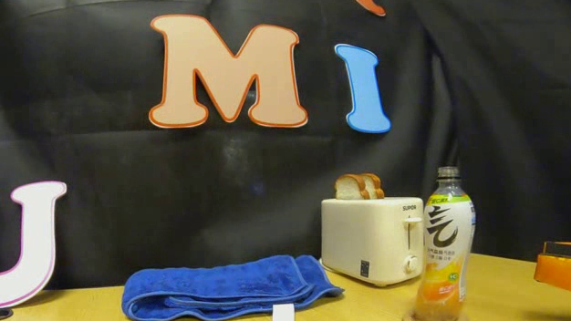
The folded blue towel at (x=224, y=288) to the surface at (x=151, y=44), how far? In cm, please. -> 61.4 cm
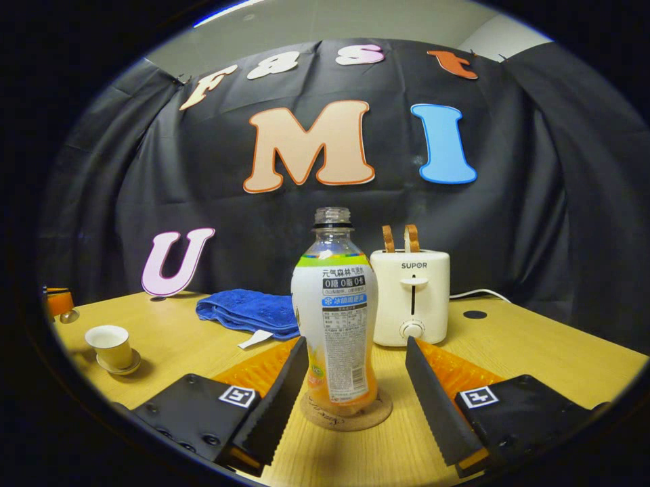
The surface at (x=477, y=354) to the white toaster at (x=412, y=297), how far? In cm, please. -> 15.7 cm
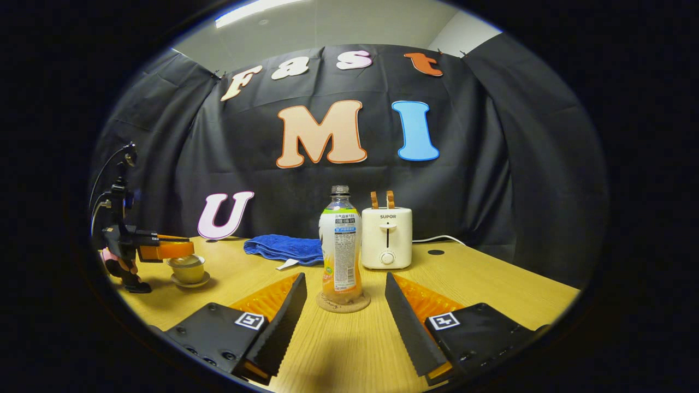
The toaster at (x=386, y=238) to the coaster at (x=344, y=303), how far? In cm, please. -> 20.4 cm
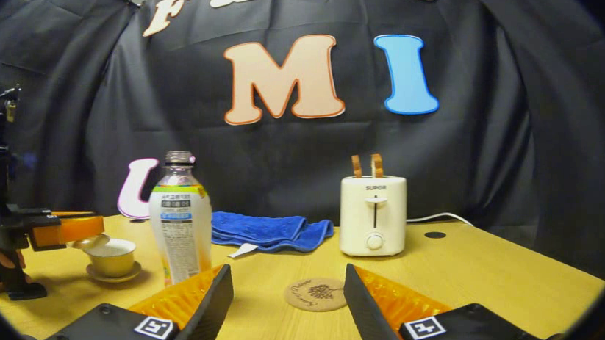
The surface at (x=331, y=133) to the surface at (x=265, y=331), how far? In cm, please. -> 64.5 cm
